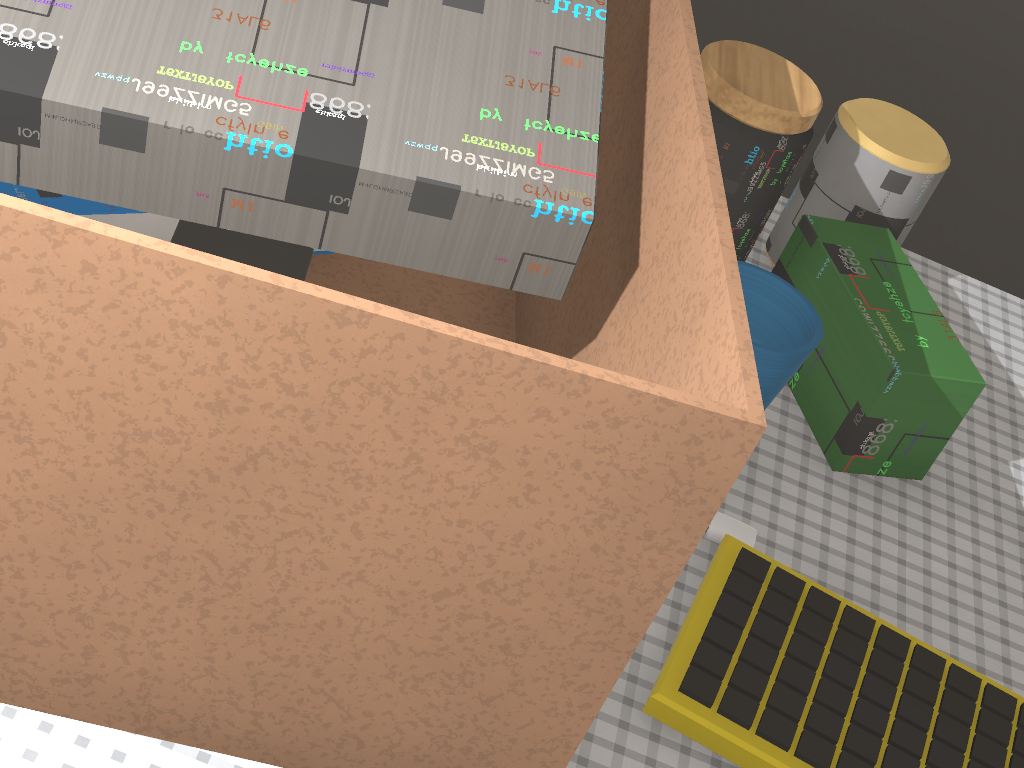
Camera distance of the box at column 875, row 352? 960 millimeters.
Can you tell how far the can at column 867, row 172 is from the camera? 1063 millimeters or so.
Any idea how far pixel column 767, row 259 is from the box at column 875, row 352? I'd say 190 millimeters.
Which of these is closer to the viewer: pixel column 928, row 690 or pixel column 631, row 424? The nearer one is pixel column 631, row 424.
